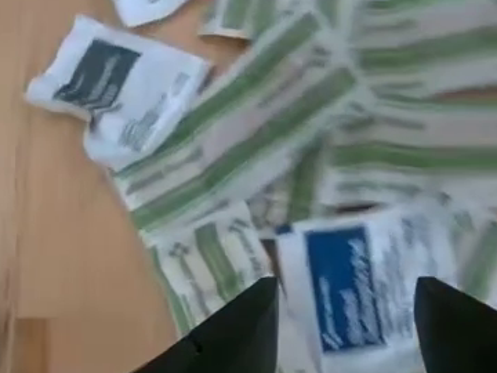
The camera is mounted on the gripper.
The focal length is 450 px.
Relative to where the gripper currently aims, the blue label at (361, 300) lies 0.4 centimetres right and 1.4 centimetres down.
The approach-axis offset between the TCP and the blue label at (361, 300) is 2.0 centimetres.
